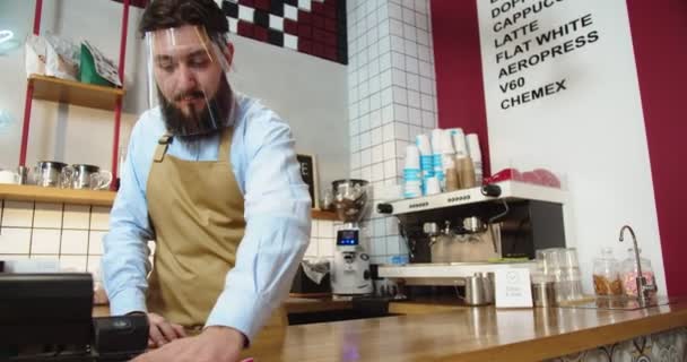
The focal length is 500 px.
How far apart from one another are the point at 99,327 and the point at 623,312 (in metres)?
1.41

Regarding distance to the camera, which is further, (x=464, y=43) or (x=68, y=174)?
(x=464, y=43)

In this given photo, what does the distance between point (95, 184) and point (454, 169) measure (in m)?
1.71

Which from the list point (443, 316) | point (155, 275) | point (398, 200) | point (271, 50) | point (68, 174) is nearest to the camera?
point (155, 275)

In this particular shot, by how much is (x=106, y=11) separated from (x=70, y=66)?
47cm

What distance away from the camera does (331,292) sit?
270 centimetres

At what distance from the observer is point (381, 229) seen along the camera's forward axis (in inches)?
118

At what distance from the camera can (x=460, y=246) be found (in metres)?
2.53

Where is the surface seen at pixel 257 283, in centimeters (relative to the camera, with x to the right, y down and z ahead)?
(-13, 16, 76)

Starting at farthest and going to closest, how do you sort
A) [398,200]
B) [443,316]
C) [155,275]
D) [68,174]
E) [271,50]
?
1. [271,50]
2. [398,200]
3. [68,174]
4. [443,316]
5. [155,275]

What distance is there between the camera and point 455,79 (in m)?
3.19

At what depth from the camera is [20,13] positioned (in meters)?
2.39

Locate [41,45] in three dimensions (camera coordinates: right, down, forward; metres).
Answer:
(-1.36, -0.61, 2.25)

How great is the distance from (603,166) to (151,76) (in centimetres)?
210

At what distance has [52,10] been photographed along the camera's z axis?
2455 millimetres

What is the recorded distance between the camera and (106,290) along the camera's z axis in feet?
3.36

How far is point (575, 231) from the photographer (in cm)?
242

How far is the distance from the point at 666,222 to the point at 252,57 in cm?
233

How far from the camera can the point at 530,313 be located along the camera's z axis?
5.02ft

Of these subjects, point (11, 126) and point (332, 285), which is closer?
point (11, 126)

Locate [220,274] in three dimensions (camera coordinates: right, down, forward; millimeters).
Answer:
(-254, 193, 1033)

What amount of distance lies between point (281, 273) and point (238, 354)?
0.50ft
